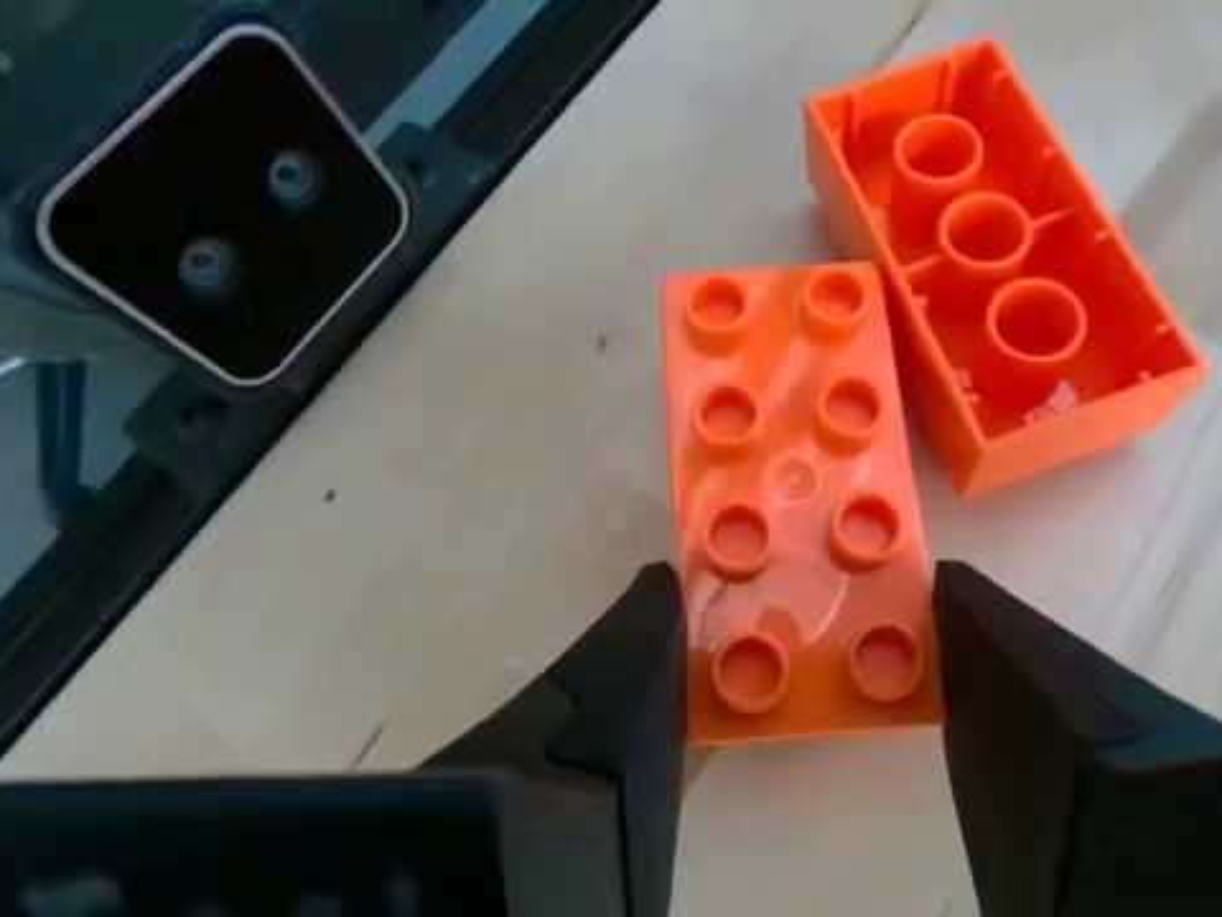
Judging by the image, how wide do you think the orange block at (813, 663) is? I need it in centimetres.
Something like 3.0 cm.

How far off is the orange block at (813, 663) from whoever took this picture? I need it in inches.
Looks like 3.8 in.

